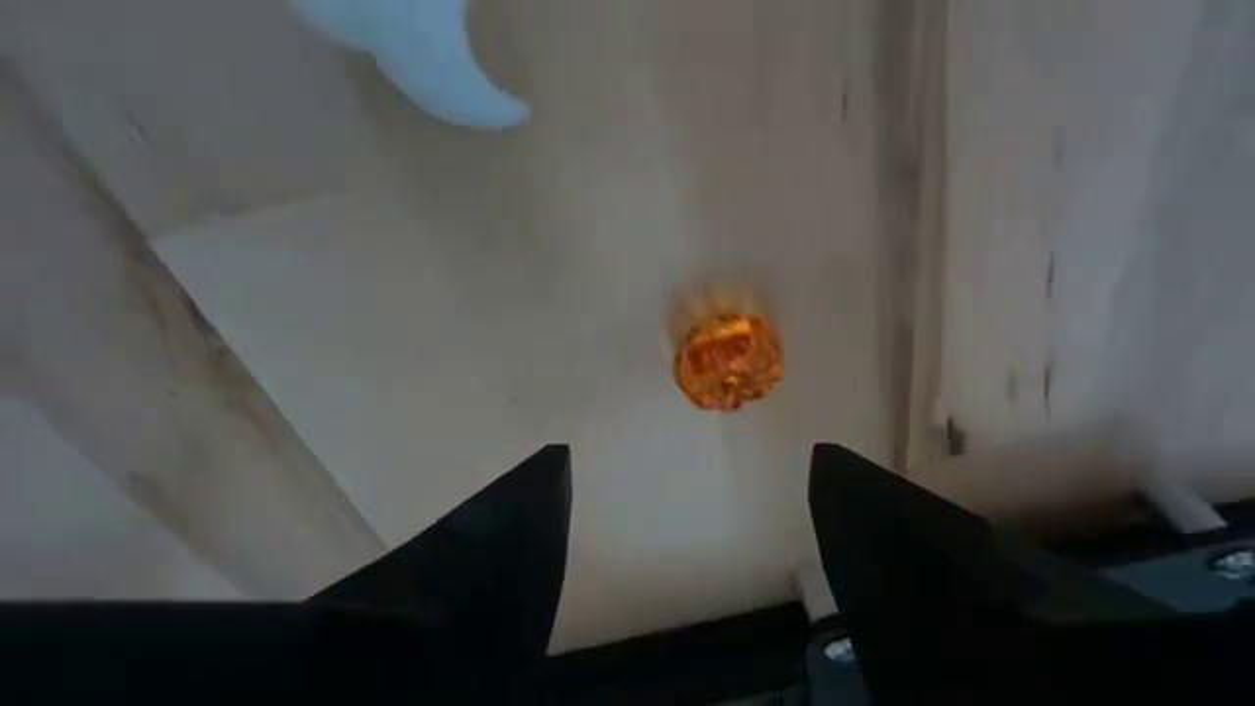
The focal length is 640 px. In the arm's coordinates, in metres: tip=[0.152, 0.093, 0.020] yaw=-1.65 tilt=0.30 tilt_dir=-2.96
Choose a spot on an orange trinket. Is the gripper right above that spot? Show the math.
Orange trinket: pixel (730, 361)
Going straight down, the gripper lands at: (674, 352)
Error right in the image ≈ 0.012 m
Error up in the image ≈ -0.003 m
Image right, in the arm's axes = (cos(yaw), sin(yaw)) = (cos(-1.65), sin(-1.65)) = (-0.079, -0.997)
Image up, in the arm's axes = (-sin(yaw), cos(yaw)) = (0.997, -0.079)
Move = error right · image right + error up · image up = 0.012 · (-0.079, -0.997) + (-0.003) · (0.997, -0.079) = (-0.004, -0.012) m
Goal = tip + move = (0.152, 0.093) + (-0.004, -0.012) = (0.148, 0.081) m
Length of the move = √((-0.004)² + (-0.012)²) = 0.013 m
Lined up (within 0.02 m)? 0.013 < 0.02, so yes
